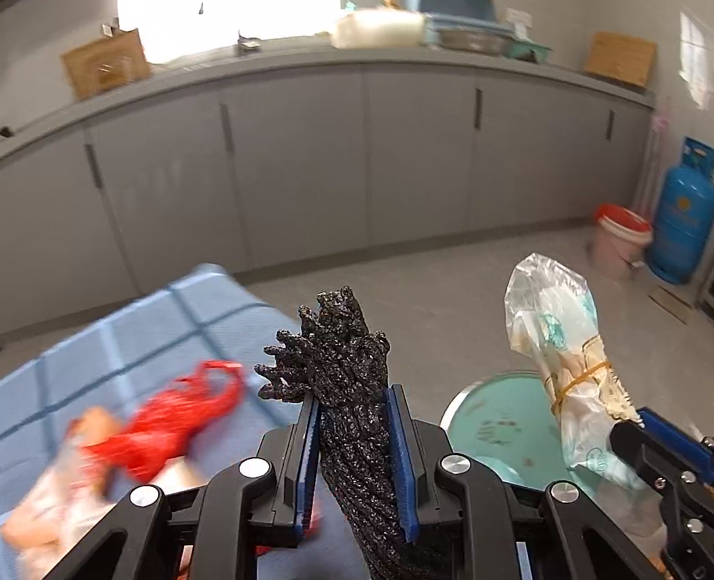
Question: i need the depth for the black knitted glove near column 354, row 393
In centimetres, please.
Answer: 10.9 centimetres, roughly.

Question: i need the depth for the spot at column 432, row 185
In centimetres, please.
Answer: 124.4 centimetres, roughly.

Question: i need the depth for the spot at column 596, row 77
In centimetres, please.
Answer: 150.1 centimetres, roughly.

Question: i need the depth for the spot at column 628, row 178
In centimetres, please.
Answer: 151.4 centimetres, roughly.

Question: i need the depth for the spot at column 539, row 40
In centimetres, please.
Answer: 149.0 centimetres, roughly.

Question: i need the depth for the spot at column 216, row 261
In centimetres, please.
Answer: 116.9 centimetres, roughly.

